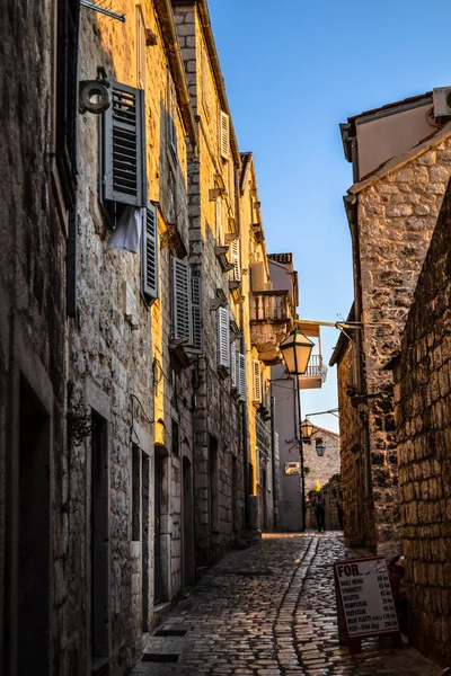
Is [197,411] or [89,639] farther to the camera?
[197,411]

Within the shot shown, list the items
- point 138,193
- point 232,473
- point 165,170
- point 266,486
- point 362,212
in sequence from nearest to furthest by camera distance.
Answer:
point 138,193, point 165,170, point 362,212, point 232,473, point 266,486

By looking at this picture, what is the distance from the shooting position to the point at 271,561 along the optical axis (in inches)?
710

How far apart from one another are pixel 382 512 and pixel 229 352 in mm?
5172

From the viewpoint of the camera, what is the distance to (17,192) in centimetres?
400

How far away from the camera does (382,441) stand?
1652cm

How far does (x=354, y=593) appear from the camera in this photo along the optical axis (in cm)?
928

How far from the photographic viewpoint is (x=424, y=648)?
8.64 m

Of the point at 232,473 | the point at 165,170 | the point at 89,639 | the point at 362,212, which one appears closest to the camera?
the point at 89,639

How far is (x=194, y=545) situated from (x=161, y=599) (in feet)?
11.0

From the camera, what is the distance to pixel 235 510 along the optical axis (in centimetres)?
2164

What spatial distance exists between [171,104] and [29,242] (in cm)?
1017

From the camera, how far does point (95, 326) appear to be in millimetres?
7227

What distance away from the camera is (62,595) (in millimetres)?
5562

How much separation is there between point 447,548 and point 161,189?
21.2ft

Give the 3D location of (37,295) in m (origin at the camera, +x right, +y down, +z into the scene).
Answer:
(-0.91, -0.20, 4.72)

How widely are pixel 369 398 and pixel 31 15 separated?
12738 mm

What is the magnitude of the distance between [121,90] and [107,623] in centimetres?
435

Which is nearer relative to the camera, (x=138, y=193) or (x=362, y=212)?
(x=138, y=193)

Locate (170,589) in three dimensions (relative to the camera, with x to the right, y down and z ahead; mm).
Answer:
(-674, 3106, 12016)

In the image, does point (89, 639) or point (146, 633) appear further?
point (146, 633)

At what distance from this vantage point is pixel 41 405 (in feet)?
15.6

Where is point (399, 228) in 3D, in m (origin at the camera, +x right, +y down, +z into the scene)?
(3.02, -1.91, 16.92)
